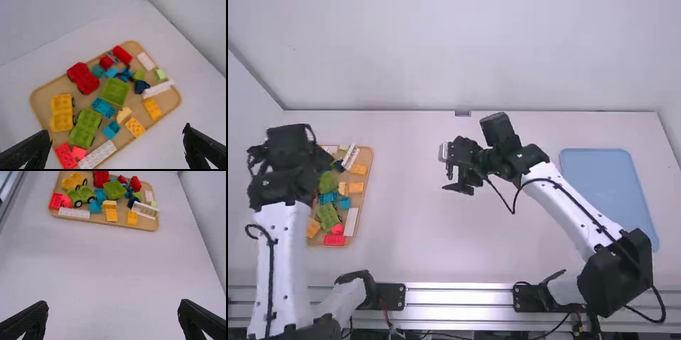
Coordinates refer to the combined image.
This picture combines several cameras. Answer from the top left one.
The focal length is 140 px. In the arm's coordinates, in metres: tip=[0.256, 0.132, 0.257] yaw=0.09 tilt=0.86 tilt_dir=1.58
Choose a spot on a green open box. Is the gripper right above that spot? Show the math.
Green open box: pixel (115, 91)
Going straight down, the gripper lands at: (106, 141)
Offset right in the picture ≈ 0.023 m
Offset up in the picture ≈ 0.131 m
Picture right, in the arm's axes = (cos(yaw), sin(yaw)) = (cos(0.09), sin(0.09)) = (0.996, 0.090)
Picture up, in the arm's axes = (-sin(yaw), cos(yaw)) = (-0.090, 0.996)
Move = offset right * picture right + offset up * picture up = 0.023 * (0.996, 0.090) + 0.131 * (-0.090, 0.996) = (0.011, 0.133) m
New position = tip + move = (0.256, 0.132) + (0.011, 0.133) = (0.267, 0.265) m
Length of the move = sqrt(0.011^2 + 0.133^2) = 0.133 m
Lined up (within 0.02 m)? 0.133 >= 0.02, so no
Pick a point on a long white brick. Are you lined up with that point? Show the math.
Long white brick: pixel (98, 154)
Going straight down, the gripper lands at: (106, 141)
Offset right in the picture ≈ -0.020 m
Offset up in the picture ≈ -0.029 m
Picture right, in the arm's axes = (cos(yaw), sin(yaw)) = (cos(0.09), sin(0.09)) = (0.996, 0.090)
Picture up, in the arm's axes = (-sin(yaw), cos(yaw)) = (-0.090, 0.996)
Move = offset right * picture right + offset up * picture up = -0.020 * (0.996, 0.090) + (-0.029) * (-0.090, 0.996) = (-0.017, -0.031) m
New position = tip + move = (0.256, 0.132) + (-0.017, -0.031) = (0.239, 0.101) m
Length of the move = sqrt((-0.017)^2 + (-0.031)^2) = 0.035 m
Lined up (within 0.02 m)? 0.035 >= 0.02, so no
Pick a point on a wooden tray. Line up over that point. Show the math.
Wooden tray: pixel (40, 89)
Going straight down, the gripper lands at: (106, 141)
Offset right in the picture ≈ -0.190 m
Offset up in the picture ≈ 0.140 m
Picture right, in the arm's axes = (cos(yaw), sin(yaw)) = (cos(0.09), sin(0.09)) = (0.996, 0.090)
Picture up, in the arm's axes = (-sin(yaw), cos(yaw)) = (-0.090, 0.996)
Move = offset right * picture right + offset up * picture up = -0.190 * (0.996, 0.090) + 0.140 * (-0.090, 0.996) = (-0.202, 0.122) m
New position = tip + move = (0.256, 0.132) + (-0.202, 0.122) = (0.054, 0.254) m
Length of the move = sqrt((-0.202)^2 + 0.122^2) = 0.236 m
Lined up already (within 0.02 m)? 0.236 >= 0.02, so no
